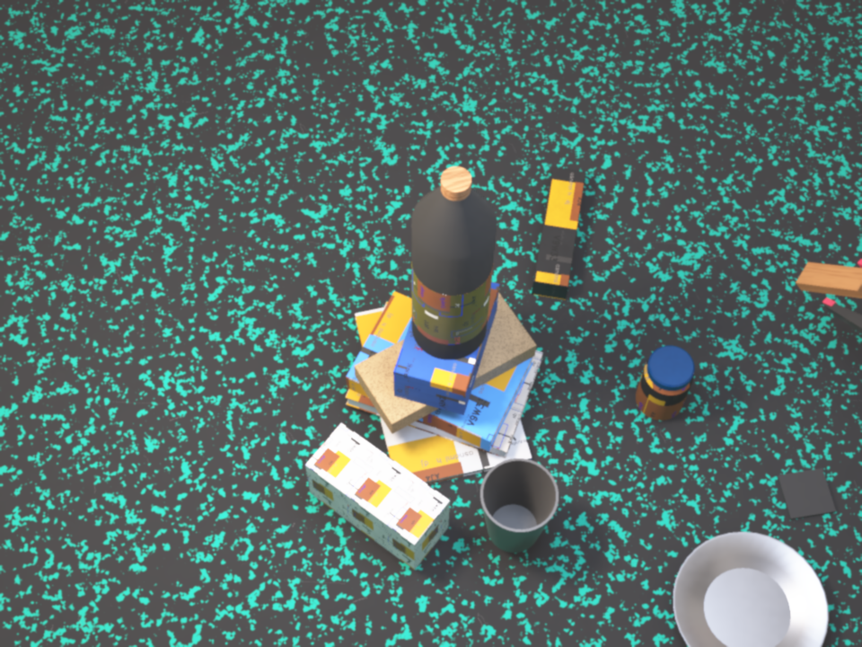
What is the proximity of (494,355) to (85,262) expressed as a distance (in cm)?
57.2

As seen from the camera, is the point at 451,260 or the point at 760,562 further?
the point at 760,562

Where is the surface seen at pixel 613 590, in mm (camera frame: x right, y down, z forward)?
(217, 317, 1693)

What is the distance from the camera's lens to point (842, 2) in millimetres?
2113

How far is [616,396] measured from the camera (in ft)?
5.942

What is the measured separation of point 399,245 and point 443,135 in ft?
0.622

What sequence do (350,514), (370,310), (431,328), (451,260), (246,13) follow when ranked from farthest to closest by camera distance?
(246,13) > (370,310) > (350,514) > (431,328) > (451,260)

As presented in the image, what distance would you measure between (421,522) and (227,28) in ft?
2.770

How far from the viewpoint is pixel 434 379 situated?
5.372 ft

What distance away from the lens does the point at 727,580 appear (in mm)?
1696

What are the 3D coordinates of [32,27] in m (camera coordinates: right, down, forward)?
(-0.579, -0.430, 2.075)

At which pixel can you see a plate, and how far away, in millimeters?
(749, 595), 1689 millimeters

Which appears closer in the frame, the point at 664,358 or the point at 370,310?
the point at 664,358

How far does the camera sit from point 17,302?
1.865 meters

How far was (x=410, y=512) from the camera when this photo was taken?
163.8 centimetres

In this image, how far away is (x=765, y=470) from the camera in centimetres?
176.7

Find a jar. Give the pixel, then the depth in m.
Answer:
(664, 383), 1.709 m

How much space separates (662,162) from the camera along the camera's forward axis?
77.87 inches

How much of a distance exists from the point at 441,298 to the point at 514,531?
28.7 centimetres
